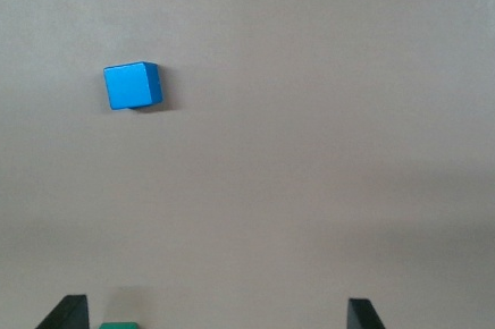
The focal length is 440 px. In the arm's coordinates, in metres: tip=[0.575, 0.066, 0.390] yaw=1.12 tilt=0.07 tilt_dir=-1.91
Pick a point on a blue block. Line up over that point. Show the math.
Blue block: at (133, 84)
Going straight down, the gripper lands at: (261, 157)
Offset right in the picture: about -0.143 m
Offset up in the picture: about 0.092 m
Picture right, in the arm's axes = (cos(yaw), sin(yaw)) = (cos(1.12), sin(1.12)) = (0.436, 0.900)
Picture up, in the arm's axes = (-sin(yaw), cos(yaw)) = (-0.900, 0.436)
Move = offset right * picture right + offset up * picture up = -0.143 * (0.436, 0.900) + 0.092 * (-0.900, 0.436) = (-0.145, -0.089) m
Goal = tip + move = (0.575, 0.066) + (-0.145, -0.089) = (0.430, -0.023) m
Length of the move = sqrt((-0.145)^2 + (-0.089)^2) = 0.170 m
Already lined up (within 0.02 m)? 0.170 >= 0.02, so no
